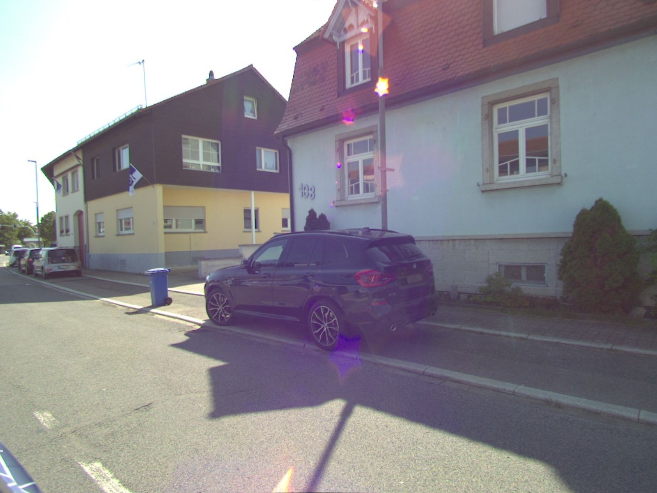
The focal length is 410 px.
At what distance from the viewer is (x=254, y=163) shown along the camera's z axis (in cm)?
2245

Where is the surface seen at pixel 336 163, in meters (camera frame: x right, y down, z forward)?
(0.23, -2.24, 11.34)

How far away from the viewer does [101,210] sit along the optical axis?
923 inches

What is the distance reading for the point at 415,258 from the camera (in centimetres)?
576

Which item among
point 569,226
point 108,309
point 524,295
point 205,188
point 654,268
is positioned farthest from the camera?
point 205,188

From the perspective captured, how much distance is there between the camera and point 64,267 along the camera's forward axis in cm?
1968

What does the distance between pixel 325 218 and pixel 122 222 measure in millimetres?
15372

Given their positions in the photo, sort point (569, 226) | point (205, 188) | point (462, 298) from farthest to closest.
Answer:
1. point (205, 188)
2. point (462, 298)
3. point (569, 226)

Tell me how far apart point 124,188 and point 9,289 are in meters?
6.90

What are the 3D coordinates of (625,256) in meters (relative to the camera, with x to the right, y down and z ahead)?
(4.75, 0.16, 6.67)

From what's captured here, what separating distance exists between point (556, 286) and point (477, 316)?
182 centimetres

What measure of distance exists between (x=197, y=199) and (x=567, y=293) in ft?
60.3

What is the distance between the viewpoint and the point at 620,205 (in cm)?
712

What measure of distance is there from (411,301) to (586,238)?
3.47 meters

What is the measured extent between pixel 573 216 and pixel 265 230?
18309 millimetres

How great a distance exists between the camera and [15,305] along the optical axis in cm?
1148

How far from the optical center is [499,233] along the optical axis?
27.9ft

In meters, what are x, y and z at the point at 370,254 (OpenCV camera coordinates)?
(0.55, 0.10, 5.32)

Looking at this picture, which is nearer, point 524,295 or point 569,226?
point 569,226

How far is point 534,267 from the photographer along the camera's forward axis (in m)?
8.15

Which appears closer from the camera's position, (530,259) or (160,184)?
(530,259)

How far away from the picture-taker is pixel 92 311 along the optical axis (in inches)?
403

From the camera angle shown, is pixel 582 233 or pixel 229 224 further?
pixel 229 224
